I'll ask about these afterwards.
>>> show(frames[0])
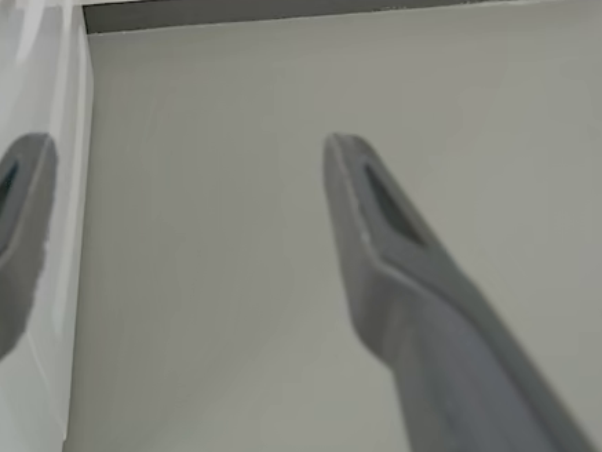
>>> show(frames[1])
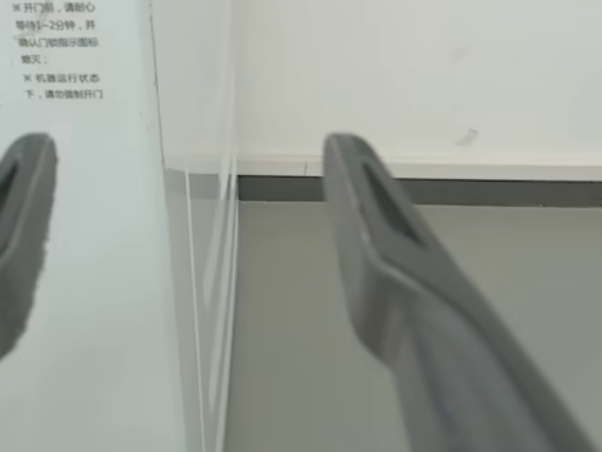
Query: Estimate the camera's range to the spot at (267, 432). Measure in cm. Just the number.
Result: 70.6
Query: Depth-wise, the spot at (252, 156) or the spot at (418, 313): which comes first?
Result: spot at (418, 313)
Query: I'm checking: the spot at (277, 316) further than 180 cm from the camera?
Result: No
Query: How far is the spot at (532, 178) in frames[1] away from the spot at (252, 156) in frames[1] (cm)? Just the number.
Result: 37.1
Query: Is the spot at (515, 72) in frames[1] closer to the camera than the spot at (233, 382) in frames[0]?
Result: No
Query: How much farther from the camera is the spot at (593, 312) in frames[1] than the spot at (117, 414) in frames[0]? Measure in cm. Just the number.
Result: 32.9
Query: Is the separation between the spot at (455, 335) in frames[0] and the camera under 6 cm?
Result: No
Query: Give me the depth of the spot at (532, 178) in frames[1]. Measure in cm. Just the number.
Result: 96.3
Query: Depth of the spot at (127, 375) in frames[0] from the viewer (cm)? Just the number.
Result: 54.9
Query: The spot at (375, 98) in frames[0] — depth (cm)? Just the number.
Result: 78.8
